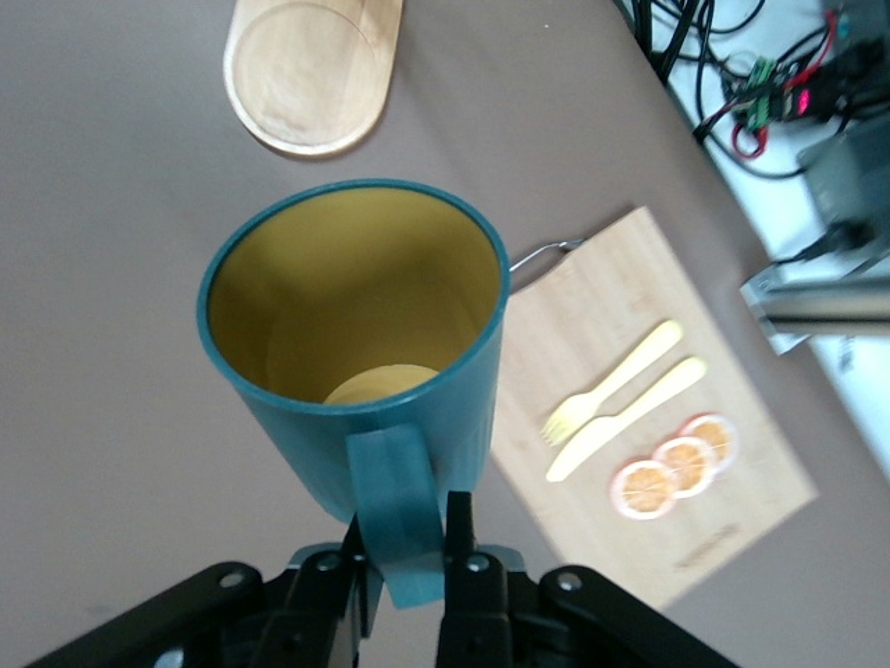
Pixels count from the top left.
The real width of the cutting board at [579, 319] is roughly 24 centimetres.
Between the cutting board at [579, 319] and the cup at [351, 306], the lens is nearest to the cup.
